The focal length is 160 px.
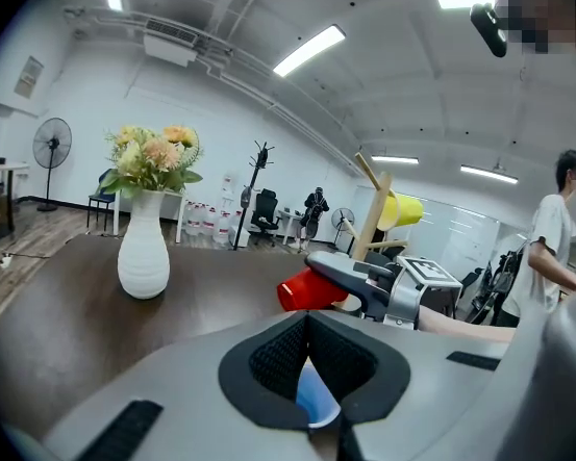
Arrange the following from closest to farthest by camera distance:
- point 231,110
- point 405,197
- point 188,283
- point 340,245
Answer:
point 405,197, point 188,283, point 231,110, point 340,245

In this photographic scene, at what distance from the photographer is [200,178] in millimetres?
292

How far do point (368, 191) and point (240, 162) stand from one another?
391.4cm

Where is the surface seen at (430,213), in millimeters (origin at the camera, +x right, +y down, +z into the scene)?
(3655, -455, 3112)

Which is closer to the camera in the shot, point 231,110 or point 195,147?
point 195,147

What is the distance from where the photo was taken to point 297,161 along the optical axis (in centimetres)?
370.7

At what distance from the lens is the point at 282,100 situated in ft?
9.284

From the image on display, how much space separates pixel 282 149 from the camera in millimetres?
3414

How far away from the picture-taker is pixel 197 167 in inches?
102.39

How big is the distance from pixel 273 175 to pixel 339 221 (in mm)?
2572

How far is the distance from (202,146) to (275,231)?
8.000 feet

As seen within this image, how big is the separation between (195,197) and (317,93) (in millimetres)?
3439

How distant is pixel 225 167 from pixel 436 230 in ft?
16.619

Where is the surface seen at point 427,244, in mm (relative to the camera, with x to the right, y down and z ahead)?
(3484, 332, 3067)

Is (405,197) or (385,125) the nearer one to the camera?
(405,197)

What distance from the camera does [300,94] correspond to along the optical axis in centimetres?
279.9

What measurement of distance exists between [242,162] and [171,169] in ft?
10.486

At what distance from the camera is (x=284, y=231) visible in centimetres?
401.1

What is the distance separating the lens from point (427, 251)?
3041 millimetres

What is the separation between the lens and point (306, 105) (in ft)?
10.324

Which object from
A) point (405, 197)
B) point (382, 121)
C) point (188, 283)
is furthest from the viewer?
point (382, 121)

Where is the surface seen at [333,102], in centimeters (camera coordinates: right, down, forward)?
(99.1, -299.0, 296.2)
